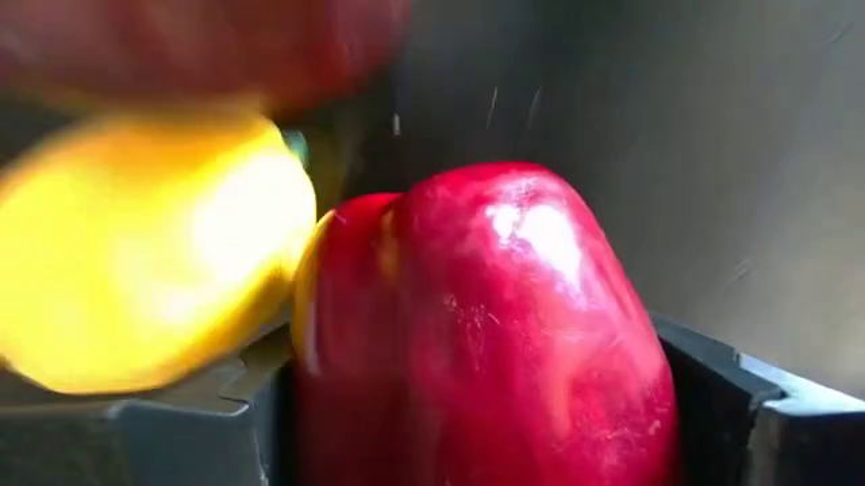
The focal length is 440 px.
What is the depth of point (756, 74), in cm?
12.5
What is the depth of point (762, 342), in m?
0.15
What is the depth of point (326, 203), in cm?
12.3
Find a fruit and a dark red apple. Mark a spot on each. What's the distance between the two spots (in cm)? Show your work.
Fruit: pixel (484, 378), depth ≈ 6.0 cm
Dark red apple: pixel (277, 51), depth ≈ 6.2 cm
Gap in the image plane ≈ 5.5 cm
Depth gap = 6.2 - 6.0 = 0.2 cm
Straight-line distance = √(gap in the image plane² + depth gap²) = √(5.5² + 0.2²) = 5.5 cm
